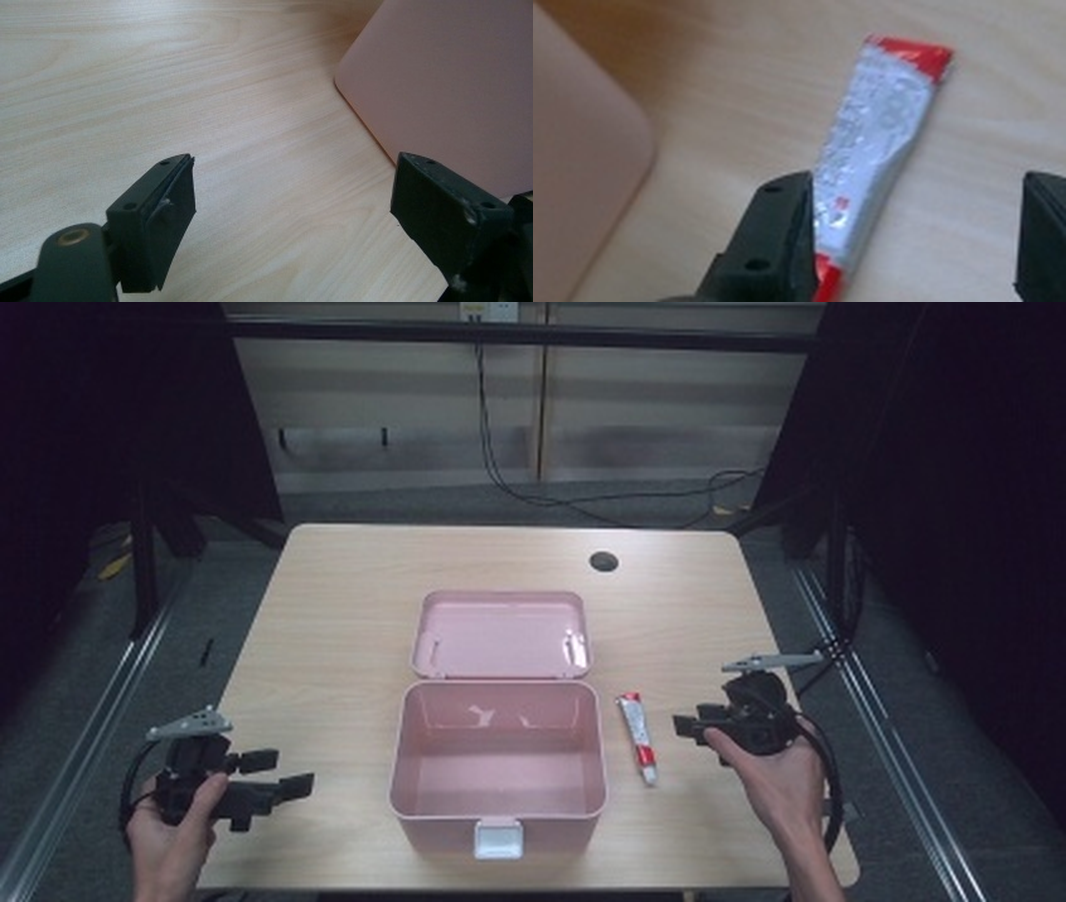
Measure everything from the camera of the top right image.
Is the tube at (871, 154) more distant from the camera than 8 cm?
yep
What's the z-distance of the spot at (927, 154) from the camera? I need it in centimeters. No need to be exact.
20
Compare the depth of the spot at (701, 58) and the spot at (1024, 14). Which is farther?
spot at (701, 58)
